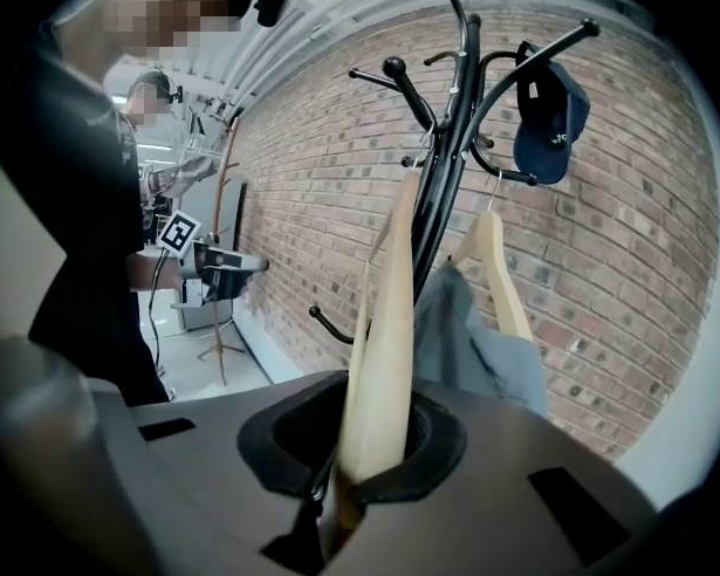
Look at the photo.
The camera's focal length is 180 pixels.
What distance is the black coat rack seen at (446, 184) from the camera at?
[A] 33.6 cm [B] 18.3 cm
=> B
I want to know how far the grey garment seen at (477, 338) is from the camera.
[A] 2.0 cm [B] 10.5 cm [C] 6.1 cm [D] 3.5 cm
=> B
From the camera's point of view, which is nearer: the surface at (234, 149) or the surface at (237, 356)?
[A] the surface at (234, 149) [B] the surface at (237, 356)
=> B
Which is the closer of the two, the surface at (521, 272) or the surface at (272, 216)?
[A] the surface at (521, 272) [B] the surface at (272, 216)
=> A
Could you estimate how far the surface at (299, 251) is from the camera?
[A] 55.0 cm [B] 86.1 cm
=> B
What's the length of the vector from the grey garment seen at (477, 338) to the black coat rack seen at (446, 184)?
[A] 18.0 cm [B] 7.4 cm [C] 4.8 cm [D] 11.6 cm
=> A
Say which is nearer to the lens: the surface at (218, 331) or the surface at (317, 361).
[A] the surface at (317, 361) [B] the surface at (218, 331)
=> A
